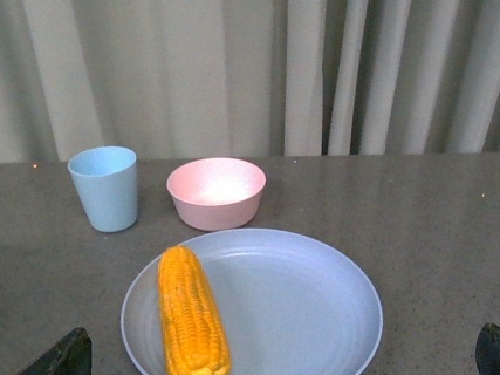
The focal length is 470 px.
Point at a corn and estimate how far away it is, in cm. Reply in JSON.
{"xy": [194, 320], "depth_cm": 35.8}
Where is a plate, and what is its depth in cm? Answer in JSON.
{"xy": [302, 322], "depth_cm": 41.1}
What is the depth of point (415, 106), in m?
0.685
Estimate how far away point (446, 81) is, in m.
0.681
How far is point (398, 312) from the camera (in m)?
0.427
